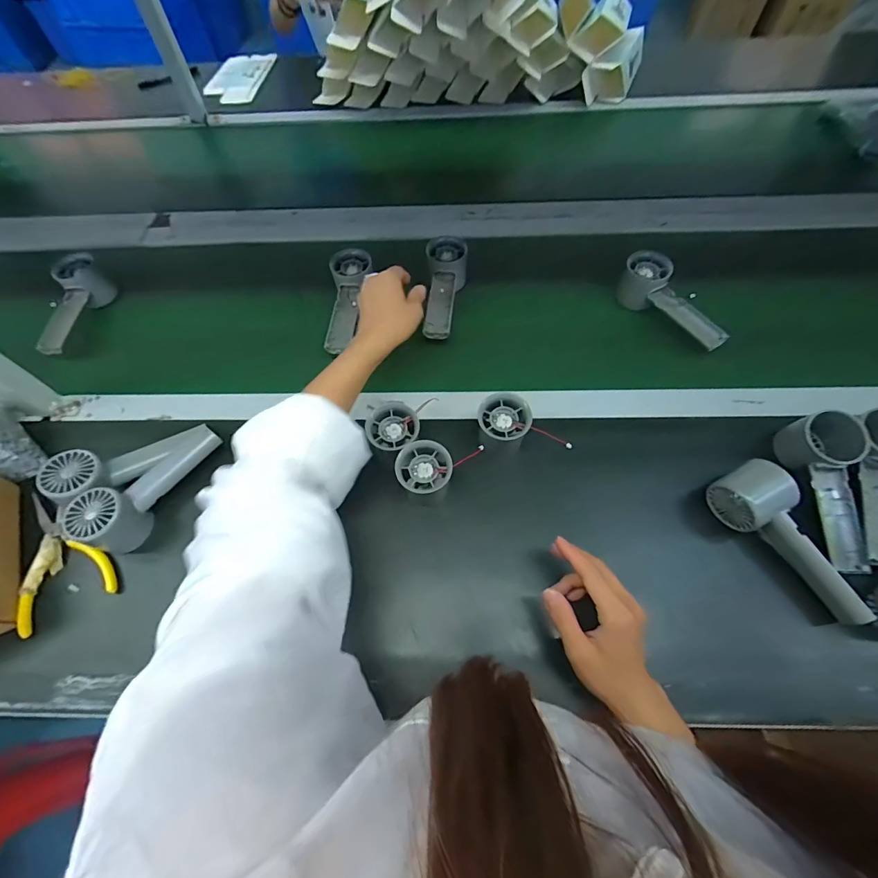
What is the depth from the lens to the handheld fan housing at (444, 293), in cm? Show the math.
Edges: (447, 236), (442, 341)
Real span across the line of sight ≈ 14.5 cm
Span in the image = sqrt((447 - 442)^2 + (341 - 236)^2) = 105 px
Focal length ≈ 420 px
Depth = focal length * real span / span in the image = 420 * 14.5 / 105 = 58.0 cm
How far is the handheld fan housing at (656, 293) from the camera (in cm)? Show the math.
Edges: (619, 280), (729, 338)
Real span across the line of sight ≈ 16.4 cm
Span in the image = sqrt((729 - 619)^2 + (338 - 280)^2) = 124 px
Depth = focal length * real span / span in the image = 420 * 16.4 / 124 = 55.5 cm
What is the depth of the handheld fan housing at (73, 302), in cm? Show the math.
Edges: (36, 348), (107, 278)
Real span across the line of sight ≈ 14.6 cm
Span in the image = sqrt((107 - 36)^2 + (348 - 278)^2) = 100 px
Depth = focal length * real span / span in the image = 420 * 14.6 / 100 = 61.3 cm
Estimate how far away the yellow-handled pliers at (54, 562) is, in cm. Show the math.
Edges: (31, 492), (31, 636)
Real span across the line of sight ≈ 15.1 cm
Span in the image = 636 - 492 = 144 px
Depth = focal length * real span / span in the image = 420 * 15.1 / 144 = 44.0 cm
